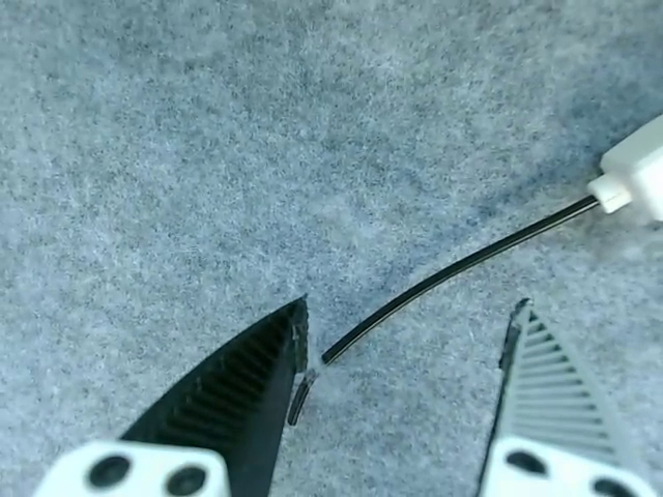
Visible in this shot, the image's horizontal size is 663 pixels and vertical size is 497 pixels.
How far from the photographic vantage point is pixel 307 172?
0.17m

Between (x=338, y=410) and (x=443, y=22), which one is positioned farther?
(x=338, y=410)

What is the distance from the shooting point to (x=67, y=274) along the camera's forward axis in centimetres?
19.5

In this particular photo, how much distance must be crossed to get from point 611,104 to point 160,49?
0.504 ft

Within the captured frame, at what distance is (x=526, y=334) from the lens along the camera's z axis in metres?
0.11

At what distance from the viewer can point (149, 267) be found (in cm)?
18.7

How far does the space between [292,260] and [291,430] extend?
0.07 meters

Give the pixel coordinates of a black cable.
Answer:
(445,278)

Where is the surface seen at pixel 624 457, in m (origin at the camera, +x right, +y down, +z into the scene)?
(0.049, 0.034, 0.077)

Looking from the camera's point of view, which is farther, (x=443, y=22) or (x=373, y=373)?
(x=373, y=373)

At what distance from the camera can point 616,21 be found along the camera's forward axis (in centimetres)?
14.2

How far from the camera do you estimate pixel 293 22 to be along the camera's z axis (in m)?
0.16

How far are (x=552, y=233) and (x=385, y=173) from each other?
58 mm

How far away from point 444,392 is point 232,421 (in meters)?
0.10

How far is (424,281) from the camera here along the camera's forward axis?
0.16 metres

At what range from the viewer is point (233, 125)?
0.558 feet

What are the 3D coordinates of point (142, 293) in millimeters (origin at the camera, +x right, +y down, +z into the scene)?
(-75, 17, 190)
